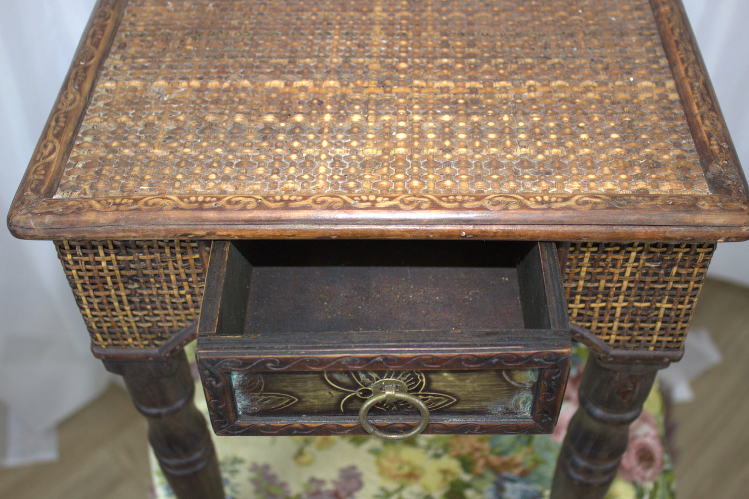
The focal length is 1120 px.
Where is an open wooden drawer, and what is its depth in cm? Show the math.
Location: (383, 338)
Edge pixels: (200, 335), (568, 338)
Span in the image = √((568 − 200)² + (338 − 335)²) = 368 px
Physical span ≈ 20.9 cm
Depth = focal length × physical span ÷ span in the image = 1120 × 20.9 ÷ 368 = 63.6 cm
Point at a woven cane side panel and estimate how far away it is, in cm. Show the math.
Location: (135, 288)
Edge pixels: (67, 278), (200, 297)
Span in the image = √((200 − 67)² + (297 − 278)²) = 134 px
Physical span ≈ 8.0 cm
Depth = focal length × physical span ÷ span in the image = 1120 × 8.0 ÷ 134 = 66.9 cm
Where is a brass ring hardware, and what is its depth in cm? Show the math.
Location: (392, 396)
Edge pixels: (368, 398), (428, 423)
Span in the image = √((428 − 368)² + (423 − 398)²) = 65 px
Physical span ≈ 3.6 cm
Depth = focal length × physical span ÷ span in the image = 1120 × 3.6 ÷ 65 = 62.0 cm
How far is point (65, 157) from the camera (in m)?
0.649
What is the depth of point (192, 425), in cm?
74.2
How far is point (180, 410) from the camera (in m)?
0.727
